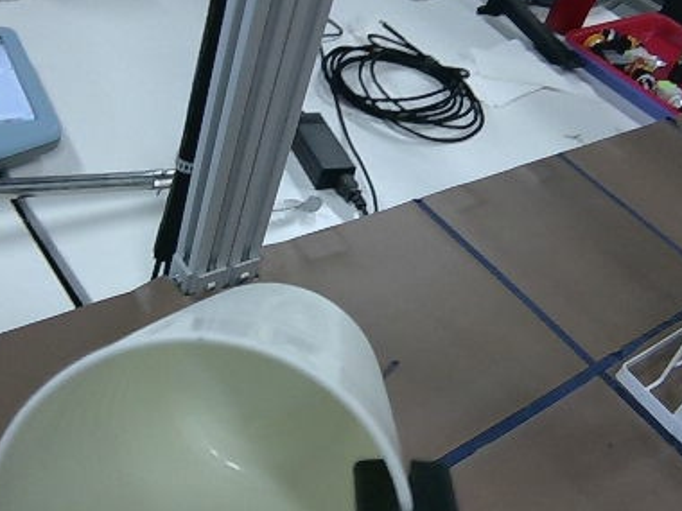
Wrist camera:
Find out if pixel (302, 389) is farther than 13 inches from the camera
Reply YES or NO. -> NO
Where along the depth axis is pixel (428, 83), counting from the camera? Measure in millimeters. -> Pixel (428, 83) sits 1157 millimeters from the camera.
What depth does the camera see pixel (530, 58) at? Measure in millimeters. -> In camera coordinates, pixel (530, 58) has a depth of 1307 millimeters.
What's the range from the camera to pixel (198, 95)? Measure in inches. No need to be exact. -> Pixel (198, 95) lies at roughly 22 inches from the camera.
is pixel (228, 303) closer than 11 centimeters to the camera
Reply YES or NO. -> NO
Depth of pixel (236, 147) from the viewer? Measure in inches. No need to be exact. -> The distance between the lens and pixel (236, 147) is 22 inches.
